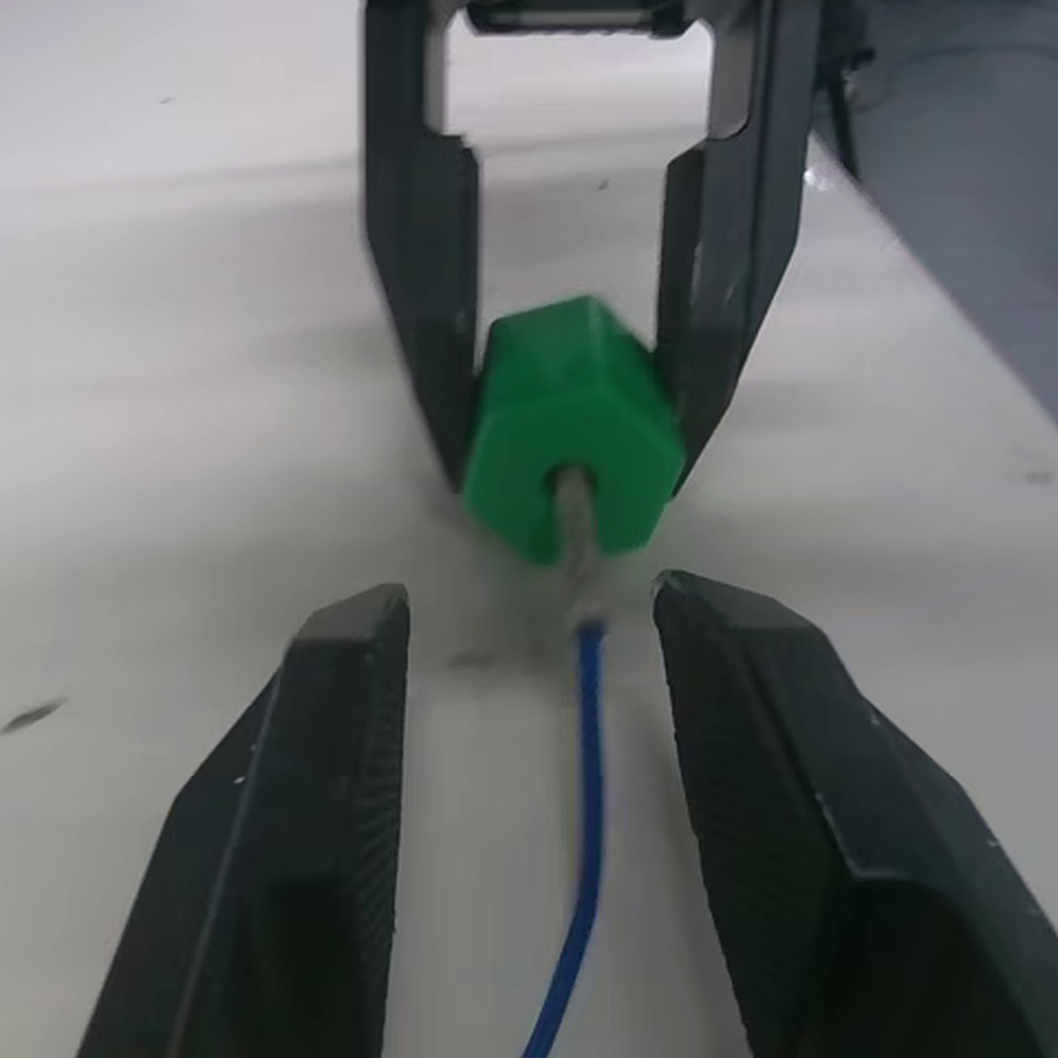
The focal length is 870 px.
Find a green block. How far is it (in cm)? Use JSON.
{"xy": [571, 395], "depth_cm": 10.8}
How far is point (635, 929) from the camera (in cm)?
9.3
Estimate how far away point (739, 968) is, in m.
0.073
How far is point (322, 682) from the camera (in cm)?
7.3
